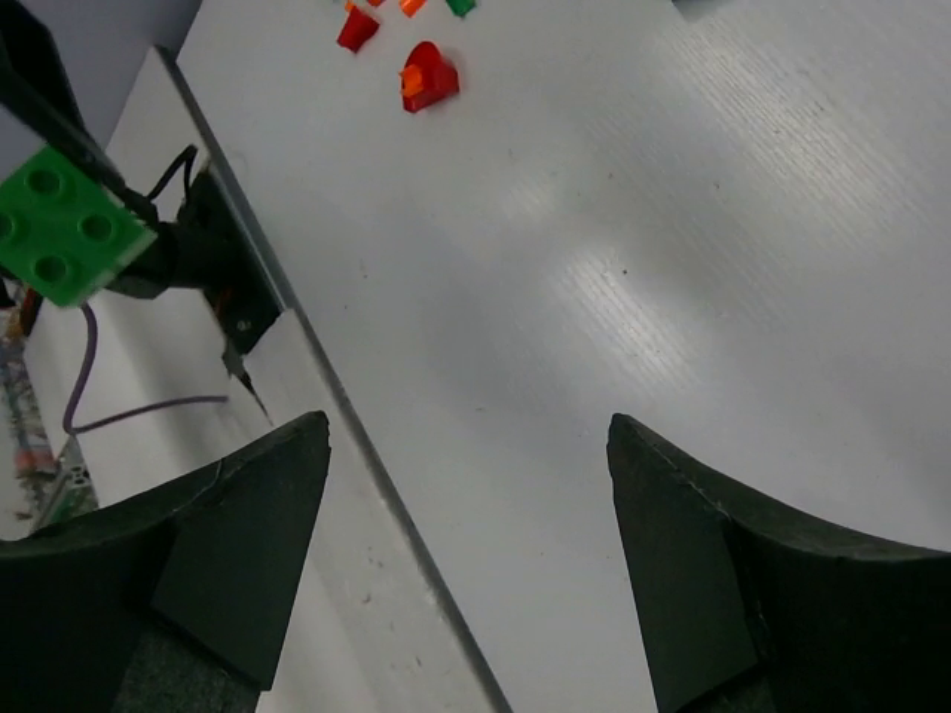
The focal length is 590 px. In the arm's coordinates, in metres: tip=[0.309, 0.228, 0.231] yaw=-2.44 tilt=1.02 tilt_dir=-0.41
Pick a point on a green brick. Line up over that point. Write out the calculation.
Green brick: at (67, 238)
Spot straight below the gripper: (706, 385)
Error right in the picture ≈ -0.092 m
Error up in the picture ≈ 0.049 m
Picture right, in the arm's axes = (cos(yaw), sin(yaw)) = (cos(-2.44), sin(-2.44)) = (-0.764, -0.645)
Picture up, in the arm's axes = (-sin(yaw), cos(yaw)) = (0.645, -0.764)
Move = error right * picture right + error up * picture up = -0.092 * (-0.764, -0.645) + 0.049 * (0.645, -0.764) = (0.102, 0.022) m
Goal = tip + move = (0.309, 0.228) + (0.102, 0.022) = (0.411, 0.250) m
Distance to move = sqrt(0.102^2 + 0.022^2) = 0.104 m
Lined up already (within 0.02 m)? 0.104 >= 0.02, so no
